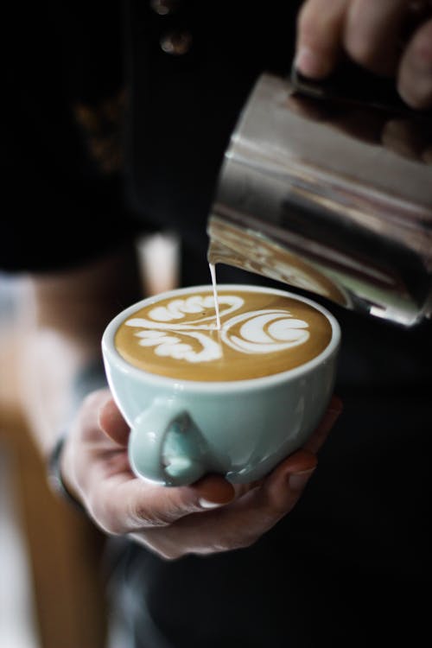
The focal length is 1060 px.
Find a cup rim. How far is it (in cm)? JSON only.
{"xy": [214, 384], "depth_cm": 46.4}
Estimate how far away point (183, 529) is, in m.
0.545
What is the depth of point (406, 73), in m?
0.491
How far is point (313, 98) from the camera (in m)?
0.528
